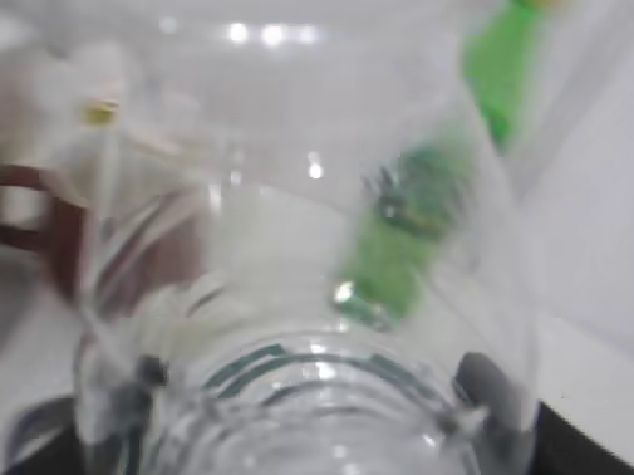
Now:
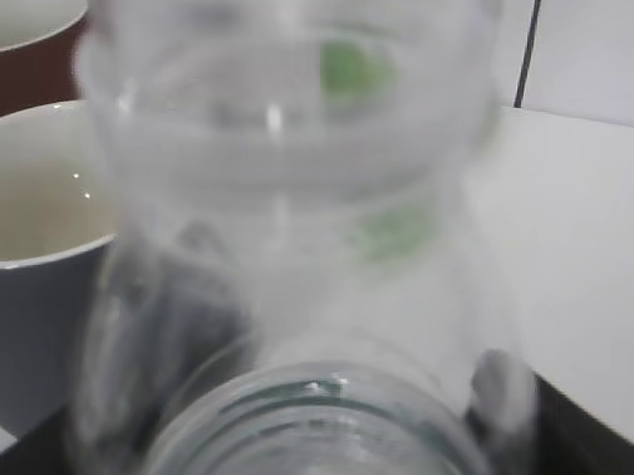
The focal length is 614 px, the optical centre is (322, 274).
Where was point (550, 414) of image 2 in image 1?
on the gripper
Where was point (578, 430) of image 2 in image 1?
on the gripper
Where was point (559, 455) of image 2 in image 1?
on the gripper
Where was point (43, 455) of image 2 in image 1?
on the gripper
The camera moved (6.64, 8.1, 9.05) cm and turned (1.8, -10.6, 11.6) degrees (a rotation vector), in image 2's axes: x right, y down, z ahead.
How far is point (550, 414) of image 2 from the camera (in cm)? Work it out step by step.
Match in image 1: it moves with the camera, so can't triangulate
Estimated depth ≈ 9.4 cm
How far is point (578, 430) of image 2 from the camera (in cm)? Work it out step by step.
Match in image 1: it moves with the camera, so can't triangulate
Estimated depth ≈ 9.0 cm
